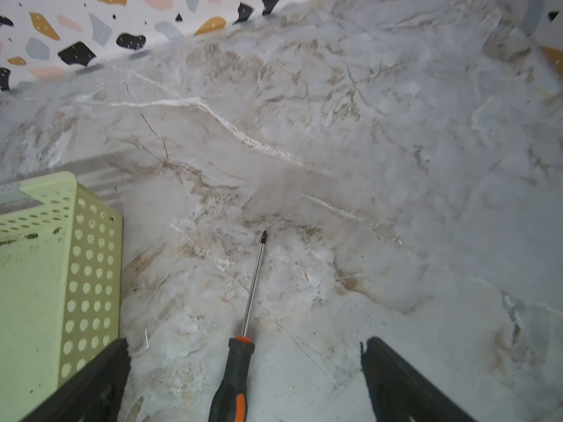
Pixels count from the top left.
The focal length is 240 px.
Q1. Pushing it toward the image centre, which direction does the bin @ <86, 261> go: left or right?
A) right
B) left
A1. A

Q2. If you guide a person sharing the camera's view toward the bin @ <86, 261> by clock directions, with 12 straight ahead, is it closer to 9 o'clock or 3 o'clock?
A) 3 o'clock
B) 9 o'clock
A2. B

